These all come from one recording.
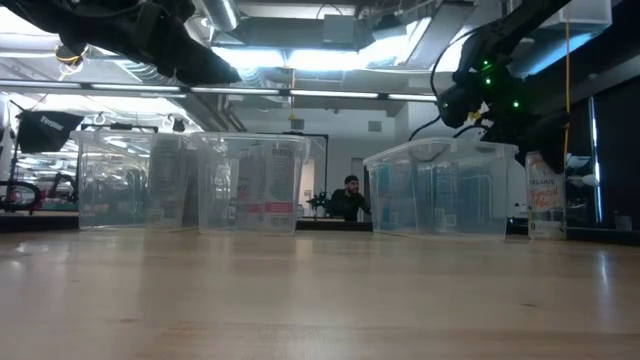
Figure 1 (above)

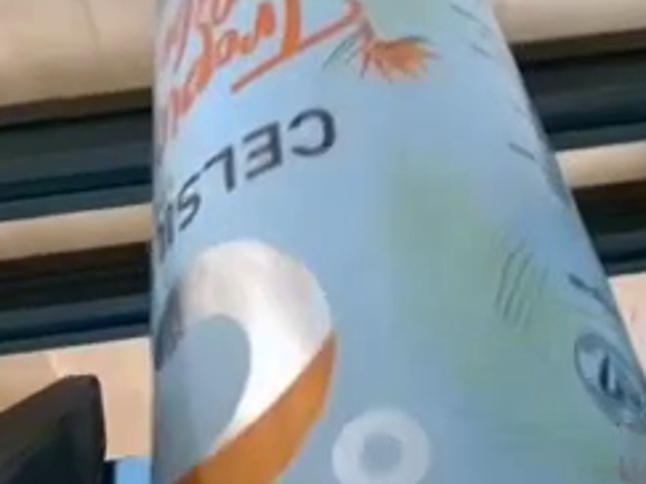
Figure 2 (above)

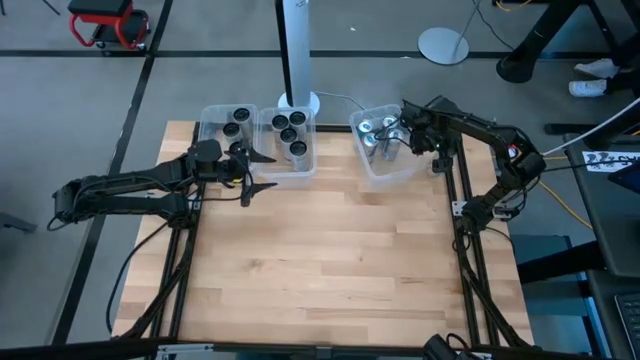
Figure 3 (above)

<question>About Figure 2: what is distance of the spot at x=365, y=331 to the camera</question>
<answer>7.7 cm</answer>
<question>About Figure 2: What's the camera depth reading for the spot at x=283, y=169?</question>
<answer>9.0 cm</answer>
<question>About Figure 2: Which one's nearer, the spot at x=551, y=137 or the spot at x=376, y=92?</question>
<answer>the spot at x=376, y=92</answer>
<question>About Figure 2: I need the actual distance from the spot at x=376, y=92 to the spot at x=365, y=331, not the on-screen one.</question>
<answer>3.0 cm</answer>
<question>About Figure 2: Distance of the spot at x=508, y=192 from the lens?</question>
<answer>9.1 cm</answer>
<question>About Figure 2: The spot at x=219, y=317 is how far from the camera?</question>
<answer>8.5 cm</answer>
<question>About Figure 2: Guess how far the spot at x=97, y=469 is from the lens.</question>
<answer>9.7 cm</answer>
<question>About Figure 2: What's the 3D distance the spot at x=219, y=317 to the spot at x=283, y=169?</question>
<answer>1.7 cm</answer>
